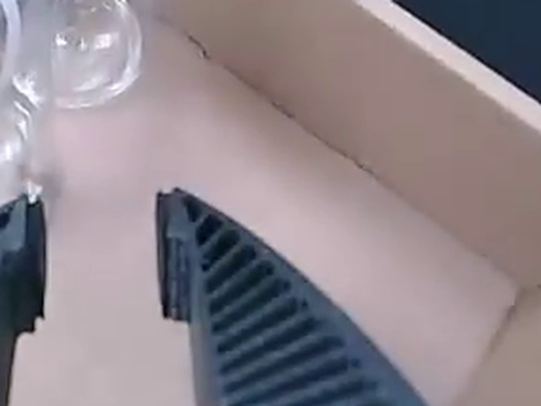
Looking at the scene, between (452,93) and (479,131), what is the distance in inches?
0.42

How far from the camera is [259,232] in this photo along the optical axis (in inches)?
8.68

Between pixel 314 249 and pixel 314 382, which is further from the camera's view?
pixel 314 249

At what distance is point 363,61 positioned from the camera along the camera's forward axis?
0.198 m

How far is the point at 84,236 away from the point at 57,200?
11mm

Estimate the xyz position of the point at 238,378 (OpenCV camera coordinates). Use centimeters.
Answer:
(-0.4, 1.9, 9.7)

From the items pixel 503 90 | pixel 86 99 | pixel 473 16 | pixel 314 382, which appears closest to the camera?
pixel 314 382

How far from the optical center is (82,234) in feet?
0.687

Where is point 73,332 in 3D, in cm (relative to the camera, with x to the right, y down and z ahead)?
(-4.6, 3.0, 20.1)

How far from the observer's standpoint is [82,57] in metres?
0.209

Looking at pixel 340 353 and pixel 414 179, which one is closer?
pixel 340 353

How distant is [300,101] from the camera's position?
22.3 centimetres

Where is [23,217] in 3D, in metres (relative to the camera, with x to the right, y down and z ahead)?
(-0.032, 0.002, 0.109)

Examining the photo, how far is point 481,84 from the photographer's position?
0.186m

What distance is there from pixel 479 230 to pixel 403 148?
0.028 m

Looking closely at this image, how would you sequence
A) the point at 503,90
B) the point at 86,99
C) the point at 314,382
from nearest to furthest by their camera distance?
the point at 314,382
the point at 503,90
the point at 86,99

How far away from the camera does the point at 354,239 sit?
8.87 inches

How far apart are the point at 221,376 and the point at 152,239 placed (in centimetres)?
11.9

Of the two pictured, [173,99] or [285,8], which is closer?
[285,8]

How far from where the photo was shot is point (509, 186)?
201mm

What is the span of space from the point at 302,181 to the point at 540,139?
0.207ft

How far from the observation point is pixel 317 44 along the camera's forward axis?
20.2 cm

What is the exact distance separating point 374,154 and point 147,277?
0.065 metres
